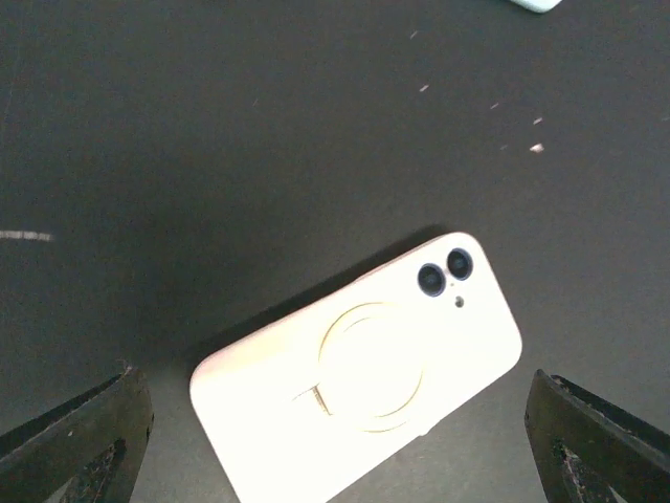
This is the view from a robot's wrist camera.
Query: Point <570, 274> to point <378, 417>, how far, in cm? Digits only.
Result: 14.5
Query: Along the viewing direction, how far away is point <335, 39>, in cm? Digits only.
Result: 21.0
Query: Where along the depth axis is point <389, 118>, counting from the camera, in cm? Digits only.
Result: 21.4
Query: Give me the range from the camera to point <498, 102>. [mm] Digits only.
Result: 239
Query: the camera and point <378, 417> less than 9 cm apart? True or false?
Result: false
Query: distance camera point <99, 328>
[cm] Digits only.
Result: 16.0
